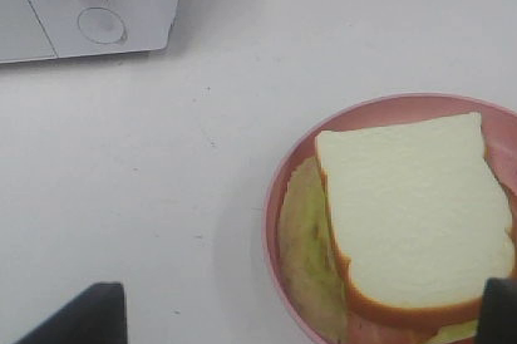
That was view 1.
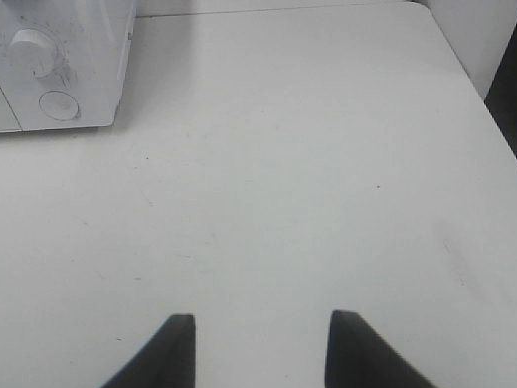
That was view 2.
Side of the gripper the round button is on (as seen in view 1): left
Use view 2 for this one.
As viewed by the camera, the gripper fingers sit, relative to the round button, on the right.
